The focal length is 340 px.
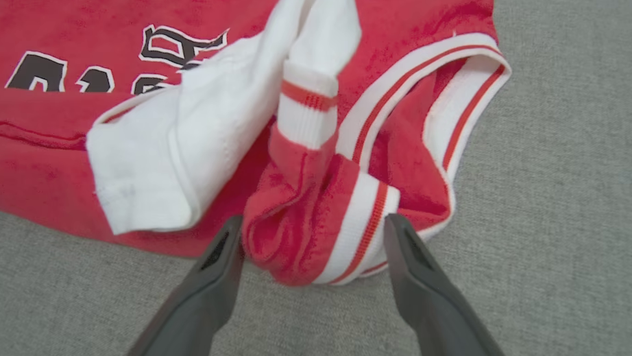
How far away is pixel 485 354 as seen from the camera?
0.062 meters

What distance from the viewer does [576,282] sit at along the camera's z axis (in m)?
0.125

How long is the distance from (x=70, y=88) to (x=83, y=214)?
8.3 centimetres

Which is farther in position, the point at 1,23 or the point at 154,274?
the point at 1,23

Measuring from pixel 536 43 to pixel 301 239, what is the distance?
6.89 inches

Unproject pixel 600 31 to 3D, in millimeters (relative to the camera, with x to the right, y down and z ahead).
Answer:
(160, -82, 185)

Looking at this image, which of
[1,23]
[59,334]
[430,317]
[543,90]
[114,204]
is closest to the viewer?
[430,317]

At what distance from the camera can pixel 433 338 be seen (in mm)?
70

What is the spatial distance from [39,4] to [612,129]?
34.5 centimetres

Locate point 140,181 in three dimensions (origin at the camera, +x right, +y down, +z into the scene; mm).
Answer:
(-52, 1, 99)

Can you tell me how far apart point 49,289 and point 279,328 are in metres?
0.100

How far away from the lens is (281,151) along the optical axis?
0.292ft

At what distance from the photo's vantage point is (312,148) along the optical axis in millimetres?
87

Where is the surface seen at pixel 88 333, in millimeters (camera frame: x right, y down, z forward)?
(-90, 61, 131)

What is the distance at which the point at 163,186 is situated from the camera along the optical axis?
0.317 ft

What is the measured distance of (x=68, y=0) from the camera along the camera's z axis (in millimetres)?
212

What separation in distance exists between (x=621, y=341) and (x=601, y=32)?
164 millimetres

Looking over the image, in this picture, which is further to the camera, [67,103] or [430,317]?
[67,103]

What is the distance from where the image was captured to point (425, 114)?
15.2 centimetres

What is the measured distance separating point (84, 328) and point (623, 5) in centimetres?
33.0

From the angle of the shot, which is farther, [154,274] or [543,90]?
[543,90]

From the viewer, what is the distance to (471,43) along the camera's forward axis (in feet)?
0.513

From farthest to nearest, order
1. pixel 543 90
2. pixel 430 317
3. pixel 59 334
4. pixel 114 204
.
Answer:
pixel 543 90 > pixel 59 334 > pixel 114 204 > pixel 430 317
